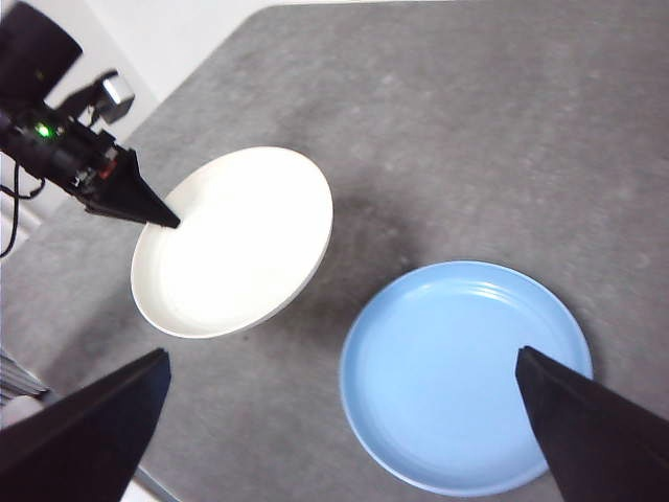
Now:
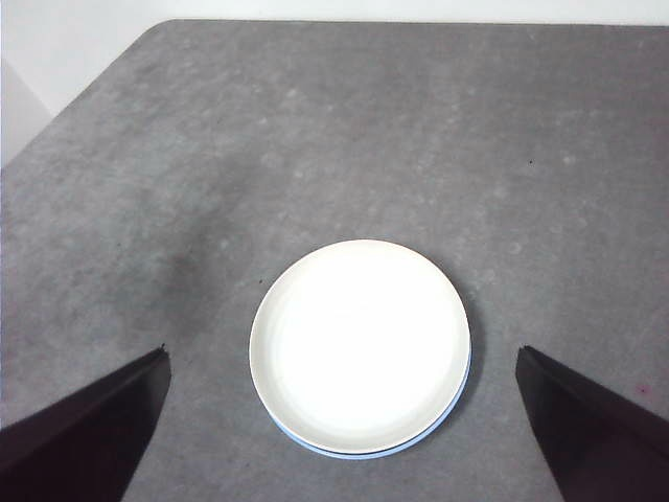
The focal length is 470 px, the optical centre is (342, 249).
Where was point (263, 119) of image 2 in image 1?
[356, 107]
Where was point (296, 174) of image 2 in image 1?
[387, 166]
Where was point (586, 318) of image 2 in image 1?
out of view
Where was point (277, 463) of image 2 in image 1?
[351, 478]
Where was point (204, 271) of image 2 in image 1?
hidden
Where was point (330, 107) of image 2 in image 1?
[428, 93]
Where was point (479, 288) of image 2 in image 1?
[594, 305]
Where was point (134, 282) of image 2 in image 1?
hidden
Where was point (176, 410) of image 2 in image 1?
[253, 406]
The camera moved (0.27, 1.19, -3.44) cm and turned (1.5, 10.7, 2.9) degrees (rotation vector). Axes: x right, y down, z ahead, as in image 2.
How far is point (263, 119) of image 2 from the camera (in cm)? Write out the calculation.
Same point in image 1: (356, 107)
Lens distortion: small
Without the rotation = (356, 107) rotated by (-1.5, -10.7, -2.9) degrees = (261, 120)
Parallax in x = 261 - 263 = -2 px, too small to triangulate
Estimated depth ≈ 69.3 cm
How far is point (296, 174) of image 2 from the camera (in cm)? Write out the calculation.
Same point in image 1: (387, 166)
Lens distortion: small
Without the rotation = (387, 166) rotated by (-1.5, -10.7, -2.9) degrees = (295, 179)
Parallax in y = 179 - 174 = 5 px, too small to triangulate
Estimated depth ≈ 61.4 cm
